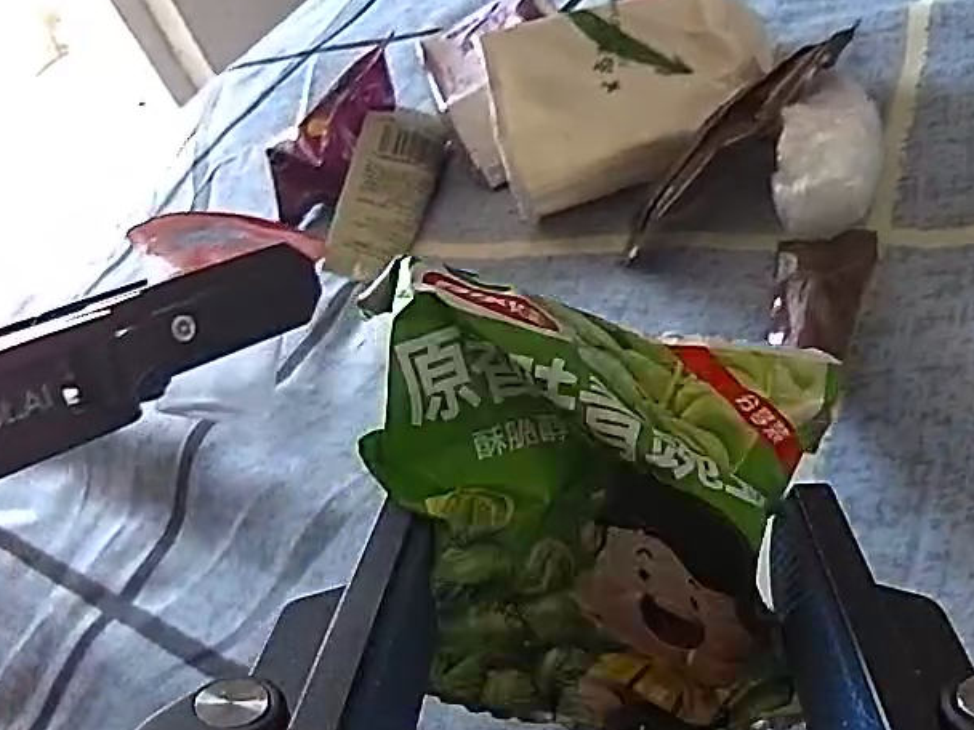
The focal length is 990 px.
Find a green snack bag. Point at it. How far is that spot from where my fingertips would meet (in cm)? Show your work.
Where the fingertips would meet: pixel (608, 542), depth: about 12.9 cm
Green snack bag: pixel (590, 426), depth: about 11.6 cm
Ahead = object depth - fingertip depth = 11.6 - 12.9 = -1.3 cm
Right of the fingertips: about -0.2 cm
Down from the fingertips: about -1.8 cm
Total distance = sqrt(ahead^2 + right^2 + down^2) = sqrt((-1.3)^2 + (-0.2)^2 + (-1.8)^2) = 2.2 cm
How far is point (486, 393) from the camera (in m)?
0.117
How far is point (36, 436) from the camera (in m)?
0.131
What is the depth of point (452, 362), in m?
0.117
